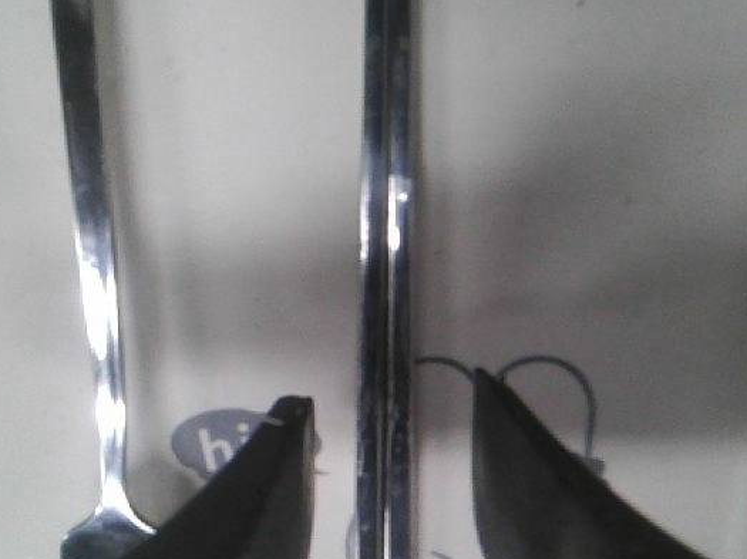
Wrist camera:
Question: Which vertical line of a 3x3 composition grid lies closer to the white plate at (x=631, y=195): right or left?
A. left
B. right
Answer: B

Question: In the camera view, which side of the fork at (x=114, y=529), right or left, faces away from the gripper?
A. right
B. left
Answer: B

